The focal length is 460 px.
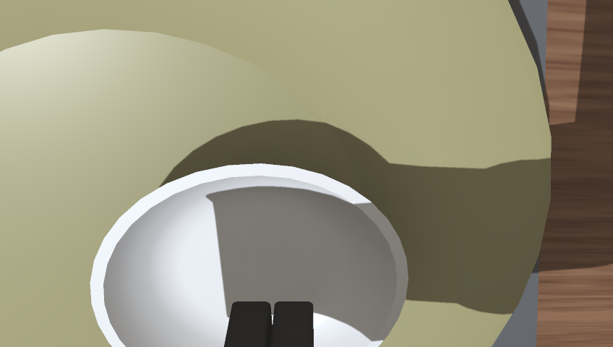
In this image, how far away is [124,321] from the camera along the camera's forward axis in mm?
121

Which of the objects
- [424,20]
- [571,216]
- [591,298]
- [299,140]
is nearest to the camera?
[424,20]

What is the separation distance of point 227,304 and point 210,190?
0.139 ft

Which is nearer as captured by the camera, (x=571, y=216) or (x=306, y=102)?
(x=306, y=102)

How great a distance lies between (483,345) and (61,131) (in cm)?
13.9

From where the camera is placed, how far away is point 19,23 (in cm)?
9.7

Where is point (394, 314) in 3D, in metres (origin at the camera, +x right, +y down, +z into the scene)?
(0.024, 0.039, 0.126)

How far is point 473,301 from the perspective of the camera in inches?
5.55

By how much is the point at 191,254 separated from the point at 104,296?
0.077ft

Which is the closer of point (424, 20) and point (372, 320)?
point (424, 20)

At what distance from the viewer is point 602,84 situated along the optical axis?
4.94 inches

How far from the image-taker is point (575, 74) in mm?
123

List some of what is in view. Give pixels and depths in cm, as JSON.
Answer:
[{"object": "plate", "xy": [280, 97], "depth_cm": 11.3}, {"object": "bowl", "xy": [248, 256], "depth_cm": 12.7}]

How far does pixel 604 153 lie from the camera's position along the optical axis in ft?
0.449

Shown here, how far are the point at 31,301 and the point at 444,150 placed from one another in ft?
0.410

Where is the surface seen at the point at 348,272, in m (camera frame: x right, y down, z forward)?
(0.012, 0.029, 0.132)

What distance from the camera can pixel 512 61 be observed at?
0.335 ft

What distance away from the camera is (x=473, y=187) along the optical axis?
0.399 feet
